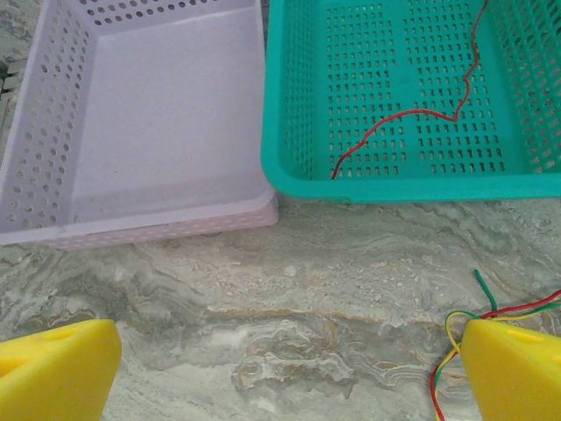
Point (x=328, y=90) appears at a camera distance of 38.9cm.
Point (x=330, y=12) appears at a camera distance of 43.1cm.
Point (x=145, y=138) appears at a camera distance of 40.4cm.
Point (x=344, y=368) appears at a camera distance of 28.9cm.
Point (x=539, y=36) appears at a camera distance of 31.0cm.
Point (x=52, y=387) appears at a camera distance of 7.0cm.
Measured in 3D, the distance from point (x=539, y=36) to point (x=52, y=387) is 41.7cm.
